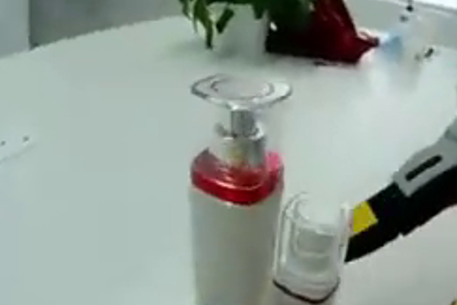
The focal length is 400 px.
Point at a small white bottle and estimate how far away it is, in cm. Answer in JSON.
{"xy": [313, 234], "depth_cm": 17.0}
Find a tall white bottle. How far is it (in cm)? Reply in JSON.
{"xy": [237, 168], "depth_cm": 17.8}
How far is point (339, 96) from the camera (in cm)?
73.1
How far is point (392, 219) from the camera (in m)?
0.233
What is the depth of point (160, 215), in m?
0.362
